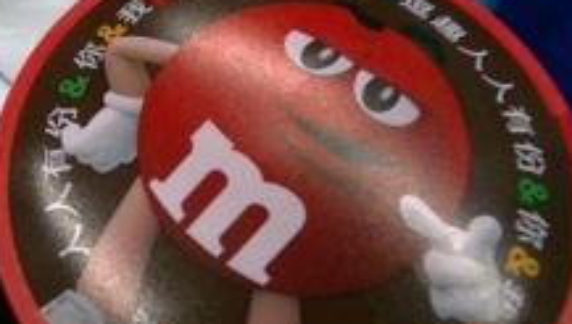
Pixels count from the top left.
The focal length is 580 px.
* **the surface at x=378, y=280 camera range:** 2.7 in
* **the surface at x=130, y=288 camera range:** 2.5 in
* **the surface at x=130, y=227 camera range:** 2.6 in
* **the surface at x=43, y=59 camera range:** 2.9 in
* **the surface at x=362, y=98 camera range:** 3.0 in
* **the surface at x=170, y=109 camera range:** 2.9 in
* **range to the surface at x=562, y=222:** 2.9 in
